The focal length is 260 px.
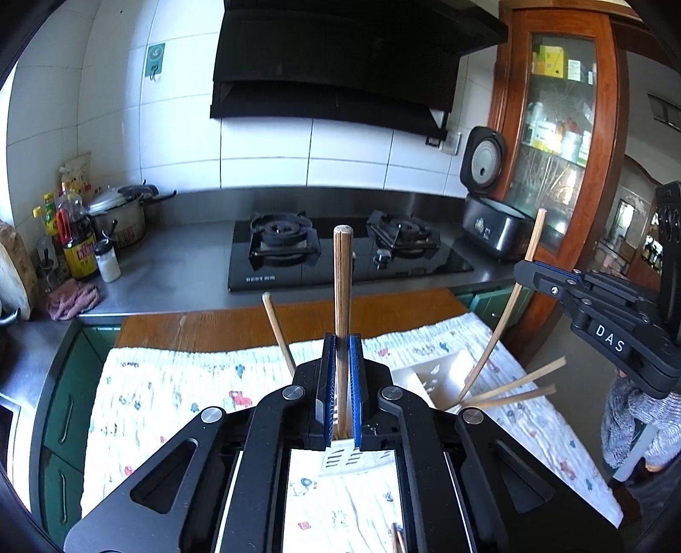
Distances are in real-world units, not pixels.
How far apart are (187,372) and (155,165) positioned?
79.1 centimetres

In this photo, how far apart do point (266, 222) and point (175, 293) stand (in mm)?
379

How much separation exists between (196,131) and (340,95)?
20.34 inches

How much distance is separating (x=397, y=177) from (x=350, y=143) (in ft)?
0.844

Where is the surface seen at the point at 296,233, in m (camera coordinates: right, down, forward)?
(-0.138, -0.121, 0.748)

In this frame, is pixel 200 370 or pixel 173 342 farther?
pixel 173 342

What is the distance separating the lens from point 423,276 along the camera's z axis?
0.729 m

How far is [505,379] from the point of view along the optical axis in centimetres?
40.3

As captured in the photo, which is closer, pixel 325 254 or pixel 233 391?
pixel 233 391

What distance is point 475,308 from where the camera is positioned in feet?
2.507

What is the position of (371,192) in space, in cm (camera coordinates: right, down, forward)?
(11.2, -33.2, 102.6)

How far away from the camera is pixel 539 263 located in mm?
150

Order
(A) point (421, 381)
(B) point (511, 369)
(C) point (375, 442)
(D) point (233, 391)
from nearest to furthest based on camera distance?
(C) point (375, 442), (A) point (421, 381), (D) point (233, 391), (B) point (511, 369)

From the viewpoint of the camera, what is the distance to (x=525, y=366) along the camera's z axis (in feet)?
3.789

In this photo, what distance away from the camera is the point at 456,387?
28.0 cm

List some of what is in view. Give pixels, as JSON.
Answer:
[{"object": "black glass gas hob", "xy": [363, 268]}]

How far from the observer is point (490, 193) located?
1043mm

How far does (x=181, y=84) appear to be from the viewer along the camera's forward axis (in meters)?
0.585
